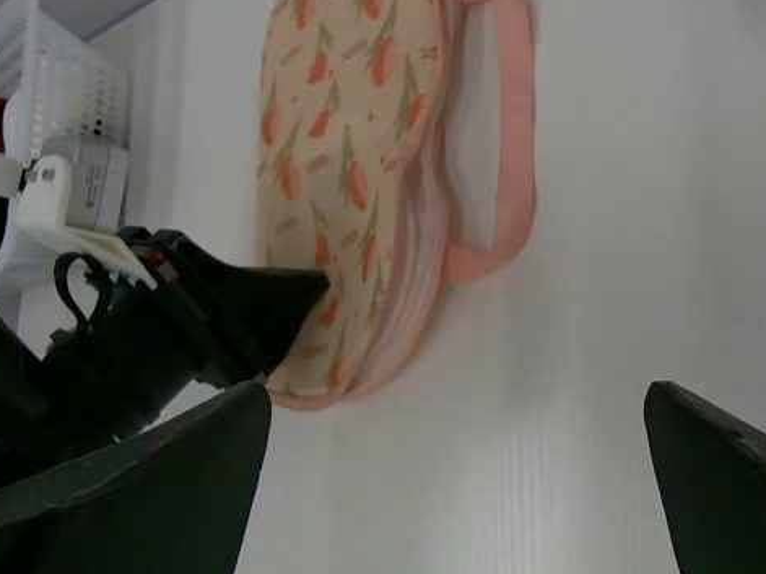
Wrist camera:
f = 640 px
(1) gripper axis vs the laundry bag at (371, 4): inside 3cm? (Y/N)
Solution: N
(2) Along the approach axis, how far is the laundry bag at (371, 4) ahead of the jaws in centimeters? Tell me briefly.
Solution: The laundry bag at (371, 4): 31.1cm.
